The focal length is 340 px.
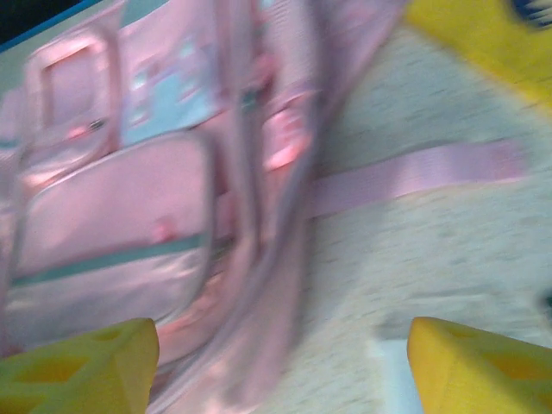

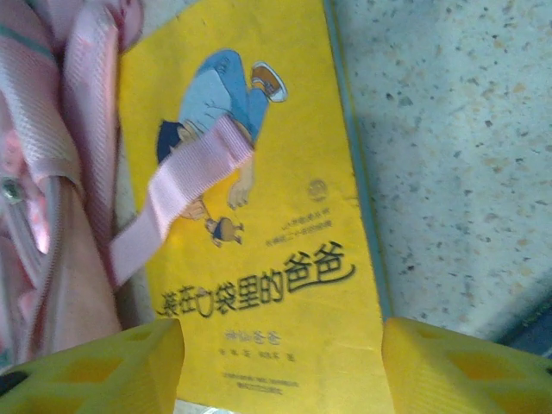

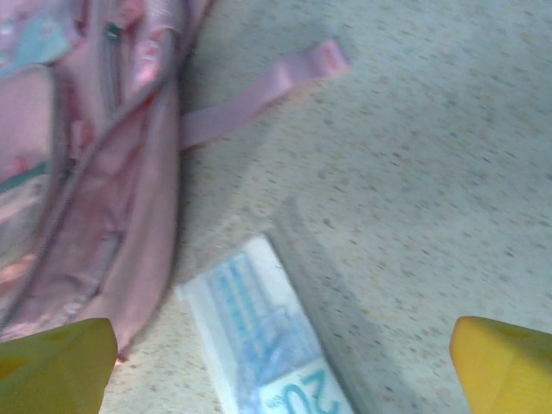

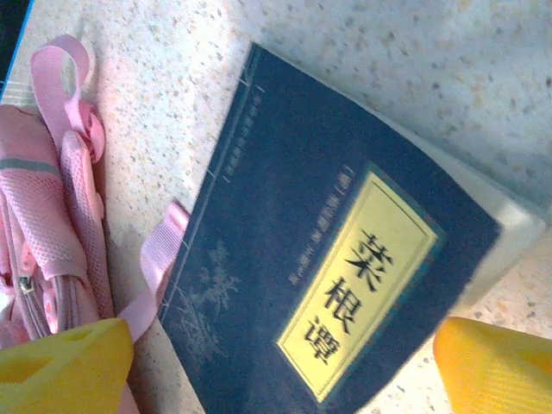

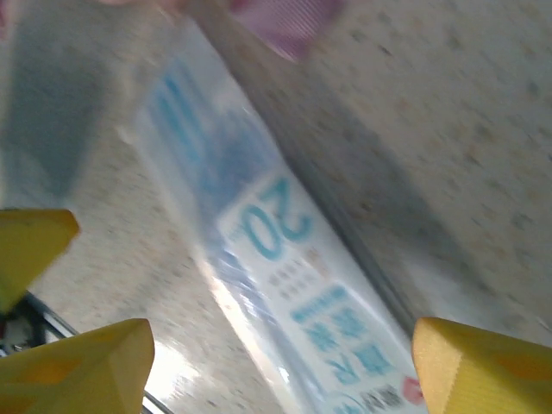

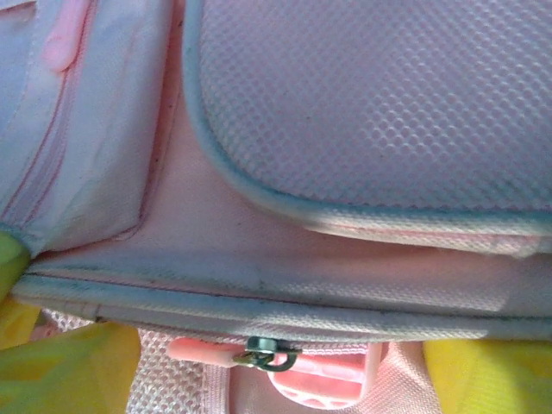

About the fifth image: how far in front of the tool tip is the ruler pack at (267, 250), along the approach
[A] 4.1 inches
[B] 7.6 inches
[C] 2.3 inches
C
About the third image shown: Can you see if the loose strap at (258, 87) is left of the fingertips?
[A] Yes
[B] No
A
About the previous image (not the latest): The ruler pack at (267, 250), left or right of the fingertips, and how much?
0.2 inches left
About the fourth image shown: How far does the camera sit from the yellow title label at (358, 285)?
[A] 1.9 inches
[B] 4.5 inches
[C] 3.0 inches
B
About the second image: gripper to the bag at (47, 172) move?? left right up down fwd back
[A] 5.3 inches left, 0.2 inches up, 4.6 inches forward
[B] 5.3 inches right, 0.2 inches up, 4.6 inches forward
A
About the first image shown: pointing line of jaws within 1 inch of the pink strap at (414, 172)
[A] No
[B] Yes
A
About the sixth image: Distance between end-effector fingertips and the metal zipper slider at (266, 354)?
0.5 inches
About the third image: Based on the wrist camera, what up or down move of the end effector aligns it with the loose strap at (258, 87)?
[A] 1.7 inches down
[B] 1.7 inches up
B
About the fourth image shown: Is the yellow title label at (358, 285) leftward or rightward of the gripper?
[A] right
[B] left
A
